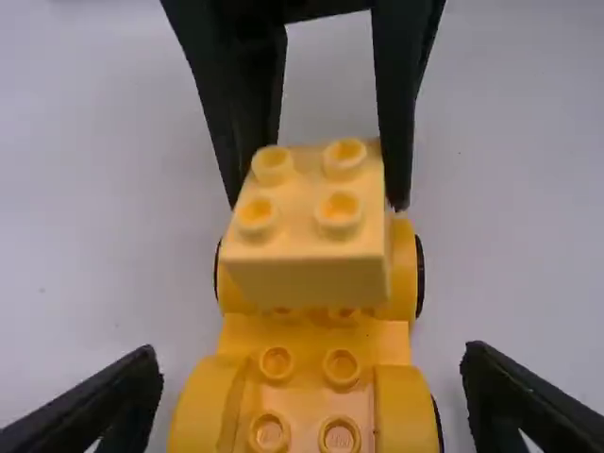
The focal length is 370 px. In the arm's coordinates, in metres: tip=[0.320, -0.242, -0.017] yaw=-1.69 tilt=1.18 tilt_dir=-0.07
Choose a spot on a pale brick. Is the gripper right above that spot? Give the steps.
Pale brick: at (307, 280)
Going straight down, the gripper lands at: (311, 363)
Offset right in the image ≈ 0.002 m
Offset up in the image ≈ 0.010 m
Image right, in the arm's axes = (cos(yaw), sin(yaw)) = (cos(-1.69), sin(-1.69)) = (-0.119, -0.993)
Image up, in the arm's axes = (-sin(yaw), cos(yaw)) = (0.993, -0.119)
Move = offset right × image right + offset up × image up = 0.002 × (-0.119, -0.993) + 0.010 × (0.993, -0.119) = (0.010, -0.003) m
Target = tip + move = (0.320, -0.242) + (0.010, -0.003) = (0.330, -0.245) m
Length of the move = √(0.010² + (-0.003)²) = 0.010 m
Lined up (within 0.02 m)? 0.010 < 0.02, so yes
